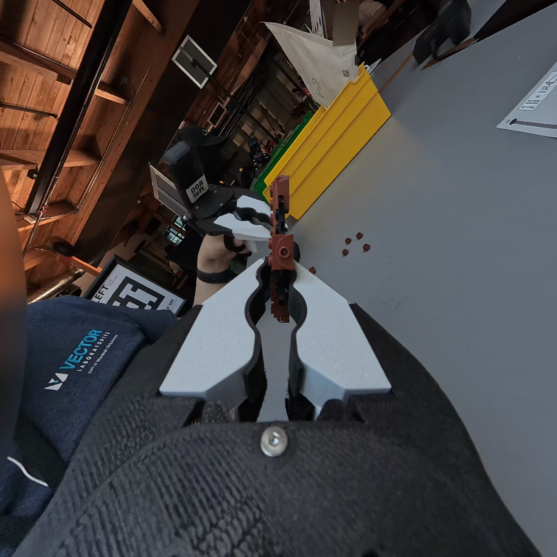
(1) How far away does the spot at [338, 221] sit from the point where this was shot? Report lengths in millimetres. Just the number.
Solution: 361
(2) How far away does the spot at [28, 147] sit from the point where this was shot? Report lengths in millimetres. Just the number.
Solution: 3323
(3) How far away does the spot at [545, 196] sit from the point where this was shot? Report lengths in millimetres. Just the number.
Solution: 143
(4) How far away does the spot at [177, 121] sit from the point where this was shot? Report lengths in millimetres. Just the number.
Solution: 4432
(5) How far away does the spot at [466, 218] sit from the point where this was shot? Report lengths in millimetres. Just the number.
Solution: 179
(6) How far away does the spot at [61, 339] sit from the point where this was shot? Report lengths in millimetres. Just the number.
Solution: 301
